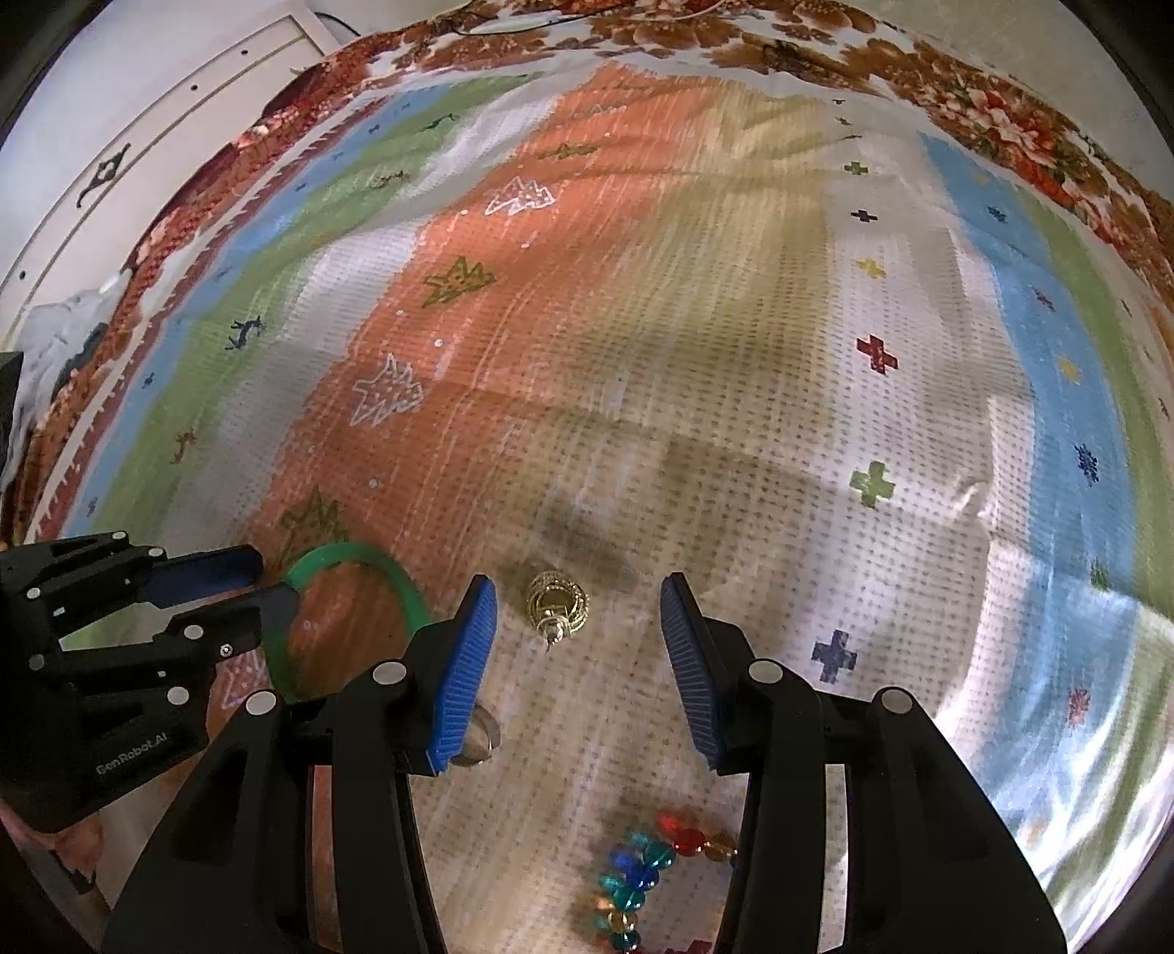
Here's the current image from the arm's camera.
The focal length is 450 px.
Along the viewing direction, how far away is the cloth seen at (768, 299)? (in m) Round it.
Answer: The depth is 0.17 m.
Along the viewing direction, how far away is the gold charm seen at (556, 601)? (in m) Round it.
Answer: The depth is 0.13 m.
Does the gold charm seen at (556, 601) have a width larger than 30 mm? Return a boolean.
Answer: false
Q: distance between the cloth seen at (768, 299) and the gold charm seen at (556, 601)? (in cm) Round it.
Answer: Around 14 cm.
